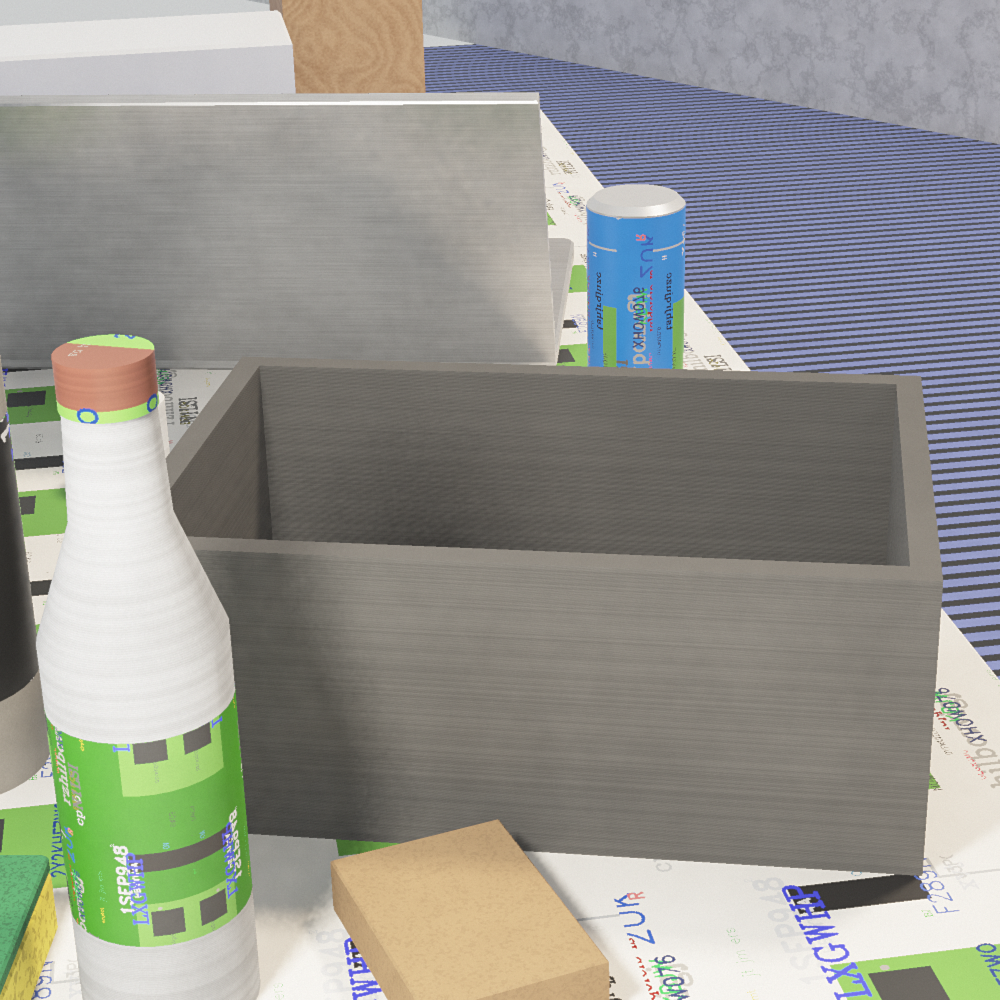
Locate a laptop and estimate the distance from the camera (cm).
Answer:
(279, 227), 115.1 cm

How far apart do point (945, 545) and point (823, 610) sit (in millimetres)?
1888

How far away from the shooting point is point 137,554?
0.62m

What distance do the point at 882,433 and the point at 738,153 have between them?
11.496 ft

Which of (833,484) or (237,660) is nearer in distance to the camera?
(237,660)

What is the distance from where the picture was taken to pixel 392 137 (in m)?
1.09

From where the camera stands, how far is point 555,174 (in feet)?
5.44

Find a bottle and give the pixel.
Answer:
(141, 707)

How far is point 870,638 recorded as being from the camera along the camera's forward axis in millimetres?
719

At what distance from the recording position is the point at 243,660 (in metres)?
0.76

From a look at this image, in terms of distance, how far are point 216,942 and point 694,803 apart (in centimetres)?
18.8

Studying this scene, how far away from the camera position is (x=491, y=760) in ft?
2.50

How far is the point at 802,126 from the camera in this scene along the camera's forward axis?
4504mm

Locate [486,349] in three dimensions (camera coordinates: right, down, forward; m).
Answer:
(-0.008, -0.090, 1.233)

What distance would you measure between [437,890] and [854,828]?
0.510ft

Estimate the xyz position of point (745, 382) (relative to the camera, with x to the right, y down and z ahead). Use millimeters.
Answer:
(106, -51, 888)

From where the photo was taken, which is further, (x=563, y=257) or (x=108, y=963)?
(x=563, y=257)

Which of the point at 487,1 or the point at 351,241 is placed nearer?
the point at 351,241

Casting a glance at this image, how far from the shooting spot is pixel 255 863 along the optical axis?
2.535ft
